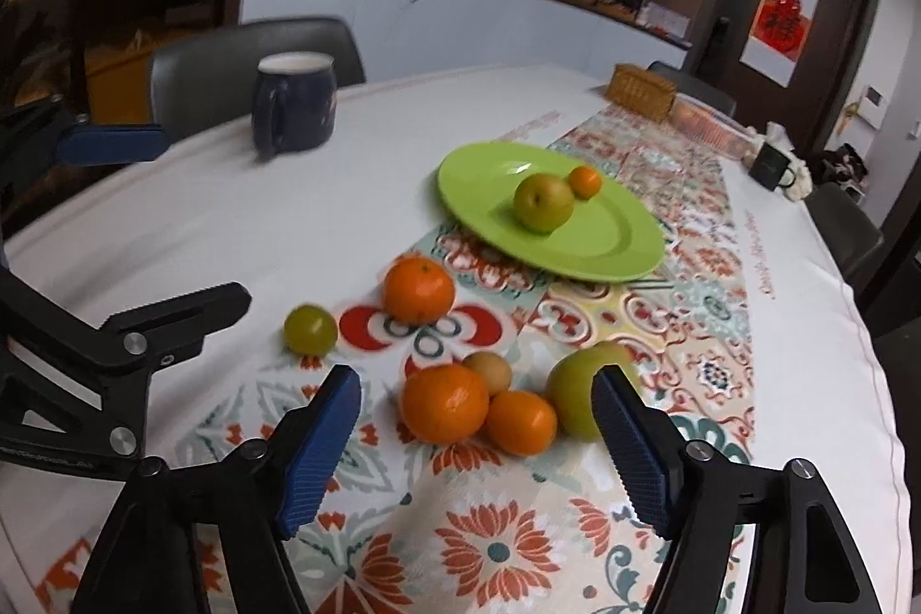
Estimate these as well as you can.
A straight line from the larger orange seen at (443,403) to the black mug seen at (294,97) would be thirty centimetres long.
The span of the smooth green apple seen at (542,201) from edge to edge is five centimetres.
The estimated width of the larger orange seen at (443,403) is four centimetres.
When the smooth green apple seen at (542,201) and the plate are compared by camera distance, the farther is the plate.
